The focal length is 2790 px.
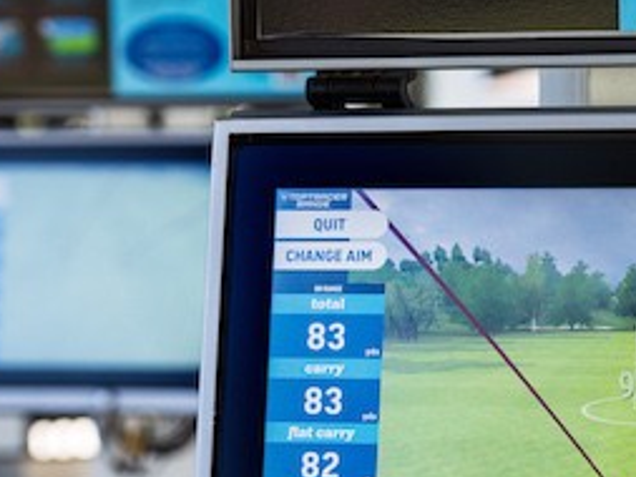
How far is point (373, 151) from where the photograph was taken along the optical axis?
1.81m

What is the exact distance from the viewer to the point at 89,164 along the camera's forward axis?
12.5ft

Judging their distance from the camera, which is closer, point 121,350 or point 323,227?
point 323,227

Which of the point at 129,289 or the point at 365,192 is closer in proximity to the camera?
the point at 365,192

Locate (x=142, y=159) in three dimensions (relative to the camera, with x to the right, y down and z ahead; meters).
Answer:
(-0.24, -0.11, 3.80)

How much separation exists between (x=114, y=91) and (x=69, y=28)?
121mm

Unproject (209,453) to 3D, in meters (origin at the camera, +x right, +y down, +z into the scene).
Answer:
(-0.07, 0.14, 1.80)

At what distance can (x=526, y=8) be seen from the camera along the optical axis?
1.84 metres

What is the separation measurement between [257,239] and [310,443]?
0.46 feet

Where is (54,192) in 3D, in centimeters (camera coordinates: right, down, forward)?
(-36, -6, 382)

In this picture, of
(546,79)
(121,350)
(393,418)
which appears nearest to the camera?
(393,418)

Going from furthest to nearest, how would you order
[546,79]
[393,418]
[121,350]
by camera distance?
[121,350], [546,79], [393,418]

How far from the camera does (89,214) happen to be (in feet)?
12.5

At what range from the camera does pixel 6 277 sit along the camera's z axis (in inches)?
152

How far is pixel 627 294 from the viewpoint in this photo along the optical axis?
5.78 ft

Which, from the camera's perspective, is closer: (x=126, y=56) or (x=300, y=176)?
(x=300, y=176)

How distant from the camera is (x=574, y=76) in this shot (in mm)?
2040

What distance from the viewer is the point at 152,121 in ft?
15.3

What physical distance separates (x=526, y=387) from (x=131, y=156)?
82.2 inches

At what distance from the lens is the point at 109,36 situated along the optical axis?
4.16 metres

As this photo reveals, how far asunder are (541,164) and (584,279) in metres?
0.08

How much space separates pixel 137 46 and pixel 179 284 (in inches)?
18.6

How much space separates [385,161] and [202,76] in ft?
7.53
